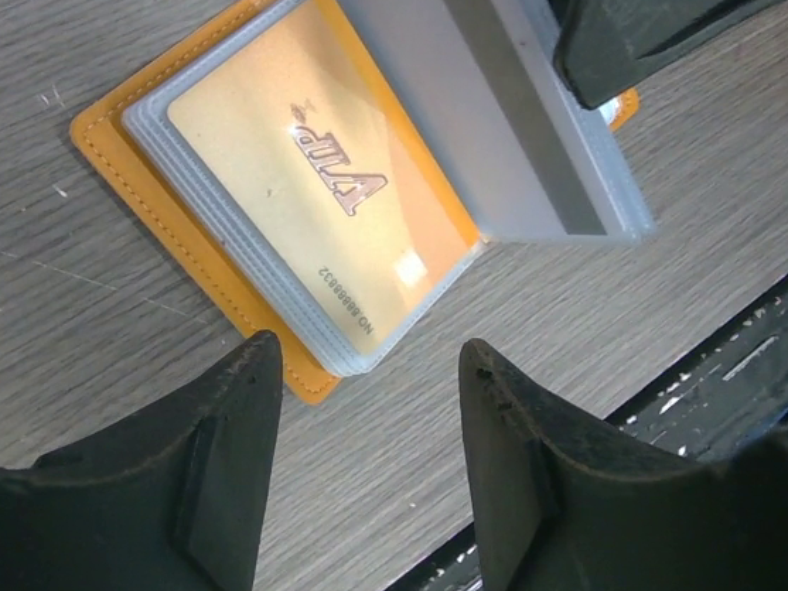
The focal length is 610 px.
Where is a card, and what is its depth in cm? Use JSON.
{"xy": [292, 120], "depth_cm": 15.5}
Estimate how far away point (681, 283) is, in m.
0.258
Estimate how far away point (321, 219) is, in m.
0.163
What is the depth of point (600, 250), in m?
0.234
